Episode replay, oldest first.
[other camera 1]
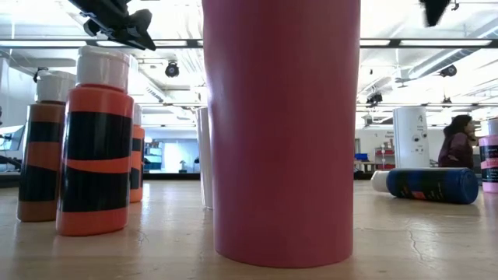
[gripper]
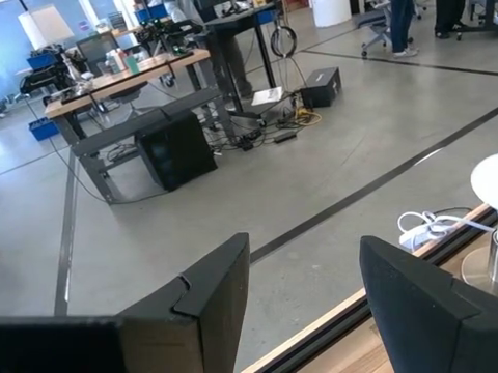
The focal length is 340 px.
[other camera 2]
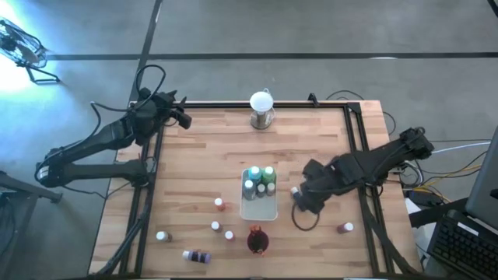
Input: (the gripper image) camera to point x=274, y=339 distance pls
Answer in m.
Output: 1.38 m
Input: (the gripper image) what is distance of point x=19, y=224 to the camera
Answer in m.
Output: 3.02 m
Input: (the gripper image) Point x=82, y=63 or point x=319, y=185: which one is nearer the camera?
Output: point x=319, y=185
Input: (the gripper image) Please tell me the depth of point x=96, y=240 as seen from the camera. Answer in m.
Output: 2.44 m
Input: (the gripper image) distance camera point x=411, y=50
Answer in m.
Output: 3.73 m
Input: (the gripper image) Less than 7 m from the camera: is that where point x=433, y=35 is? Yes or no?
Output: yes
